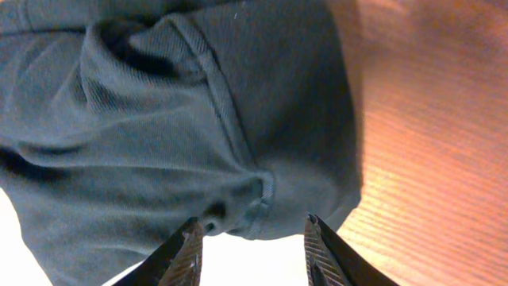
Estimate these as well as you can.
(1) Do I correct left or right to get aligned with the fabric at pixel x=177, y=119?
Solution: left
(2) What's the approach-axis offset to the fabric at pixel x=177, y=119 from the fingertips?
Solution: ~3.6 in
